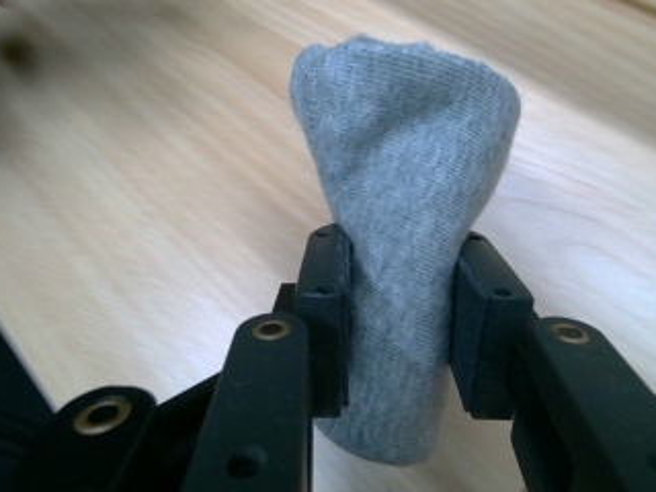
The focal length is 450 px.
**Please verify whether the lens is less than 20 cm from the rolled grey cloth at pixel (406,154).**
Yes.

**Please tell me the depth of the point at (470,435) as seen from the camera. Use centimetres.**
11.3 cm.

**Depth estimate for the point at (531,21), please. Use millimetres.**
150 mm.

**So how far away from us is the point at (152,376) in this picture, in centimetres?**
14.2 cm.

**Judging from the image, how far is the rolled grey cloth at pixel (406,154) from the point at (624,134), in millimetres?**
86 mm.

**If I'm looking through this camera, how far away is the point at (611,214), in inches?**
4.8 in.

